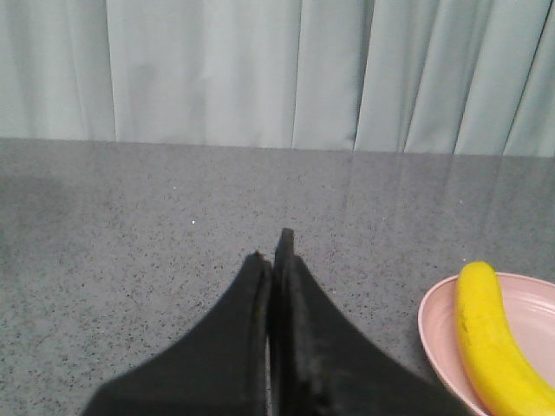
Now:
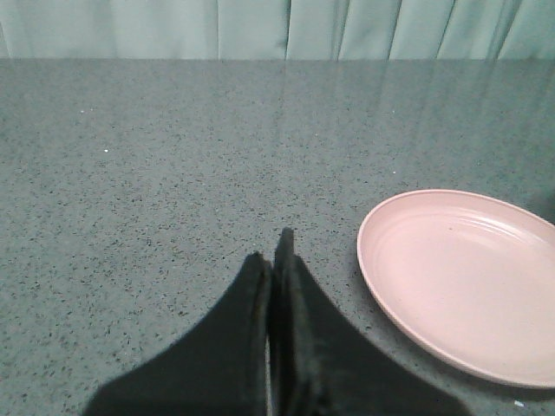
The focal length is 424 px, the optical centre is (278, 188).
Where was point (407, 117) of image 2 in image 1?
[474, 208]
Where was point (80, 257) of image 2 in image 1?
[168, 315]
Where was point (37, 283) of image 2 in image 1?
[131, 334]
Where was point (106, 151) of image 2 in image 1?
[193, 222]
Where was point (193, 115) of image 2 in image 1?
[269, 195]
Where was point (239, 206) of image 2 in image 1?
hidden
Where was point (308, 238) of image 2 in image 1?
[378, 317]
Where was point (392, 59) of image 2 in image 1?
[457, 154]
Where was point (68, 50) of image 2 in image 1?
[165, 137]
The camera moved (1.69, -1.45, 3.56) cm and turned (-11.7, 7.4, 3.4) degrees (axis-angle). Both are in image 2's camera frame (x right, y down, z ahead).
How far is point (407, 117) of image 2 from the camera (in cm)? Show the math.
Match in image 1: (474, 208)
Lens distortion: small
With the camera's turn undone = (474, 208) rotated by (11.7, -7.4, -3.4) degrees = (411, 112)
Shift in y = 112 - 117 = -5 px, too small to triangulate
Depth: about 59.0 cm
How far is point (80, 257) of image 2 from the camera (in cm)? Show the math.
Match in image 1: (168, 315)
Lens distortion: small
With the camera's turn undone = (168, 315) rotated by (11.7, -7.4, -3.4) degrees = (118, 236)
Shift in x = 118 - 80 = 38 px
Pixels from centre = 118 - 278 = -160 px
Depth = (focal length * move right - pixels from centre * move ahead) / shift = (424 * 1.69 - (-160) * 3.56) / 38 = (716.56 - (-569.6)) / 38 = 1286.16 / 38 = 33.8 cm
